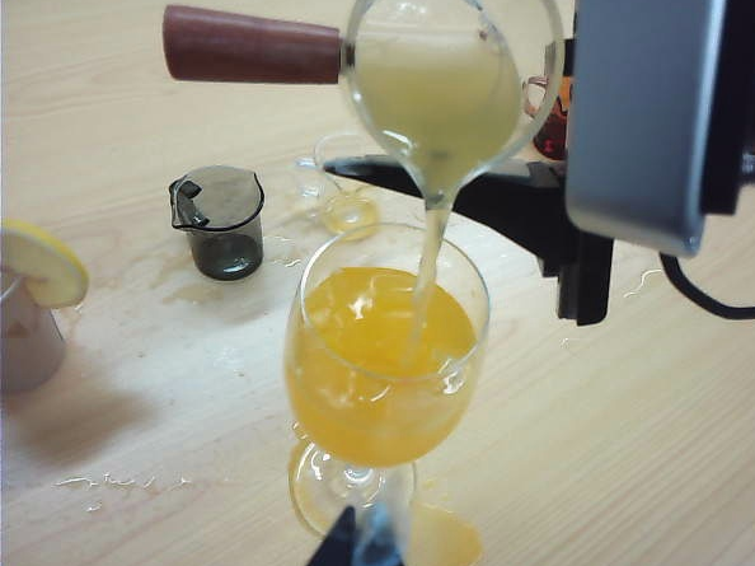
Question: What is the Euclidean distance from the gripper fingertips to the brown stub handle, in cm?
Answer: 12.5 centimetres

